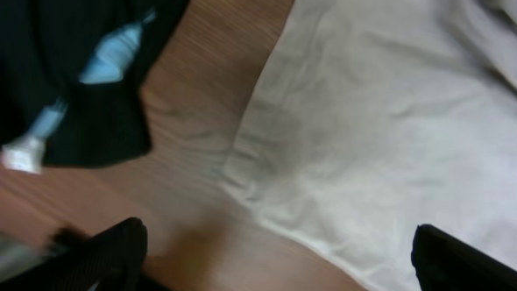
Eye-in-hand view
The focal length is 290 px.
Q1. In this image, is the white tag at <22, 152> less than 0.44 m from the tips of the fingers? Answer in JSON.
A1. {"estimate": true}

